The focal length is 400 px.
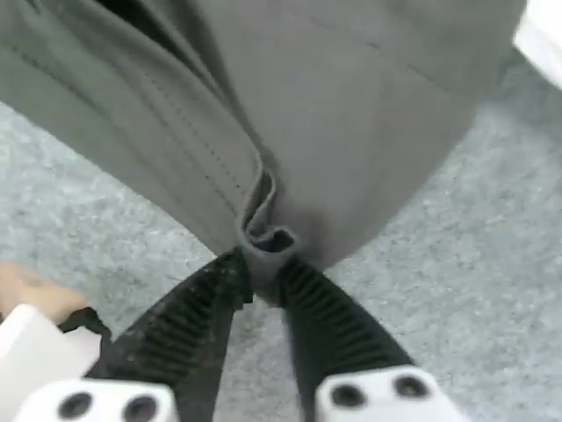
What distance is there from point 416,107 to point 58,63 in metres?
0.12

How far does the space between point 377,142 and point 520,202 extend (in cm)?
7.2

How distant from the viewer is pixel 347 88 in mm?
138

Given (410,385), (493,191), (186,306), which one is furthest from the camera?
(493,191)

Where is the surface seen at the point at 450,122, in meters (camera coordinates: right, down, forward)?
(0.063, -0.030, 0.144)

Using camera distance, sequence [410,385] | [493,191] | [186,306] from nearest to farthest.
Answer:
[410,385], [186,306], [493,191]

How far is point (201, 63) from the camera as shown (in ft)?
0.42

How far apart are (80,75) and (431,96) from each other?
11.6 cm

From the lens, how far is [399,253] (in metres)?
0.17

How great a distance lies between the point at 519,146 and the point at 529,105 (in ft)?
0.05

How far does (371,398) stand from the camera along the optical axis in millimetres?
73

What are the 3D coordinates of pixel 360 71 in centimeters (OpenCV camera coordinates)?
(2.9, -4.6, 13.6)

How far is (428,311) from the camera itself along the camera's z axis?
0.18m

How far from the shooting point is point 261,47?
0.424ft

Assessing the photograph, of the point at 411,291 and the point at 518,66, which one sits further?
the point at 411,291

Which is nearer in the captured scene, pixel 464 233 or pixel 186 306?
pixel 186 306

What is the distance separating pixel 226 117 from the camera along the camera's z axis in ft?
0.44

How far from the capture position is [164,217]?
5.98 inches

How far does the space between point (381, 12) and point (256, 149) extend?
60 millimetres

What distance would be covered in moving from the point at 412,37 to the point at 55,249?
0.15 m

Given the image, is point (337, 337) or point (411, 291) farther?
point (411, 291)

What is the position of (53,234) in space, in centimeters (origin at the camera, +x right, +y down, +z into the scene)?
(-8.4, 1.0, 15.1)

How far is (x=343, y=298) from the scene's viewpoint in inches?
4.26
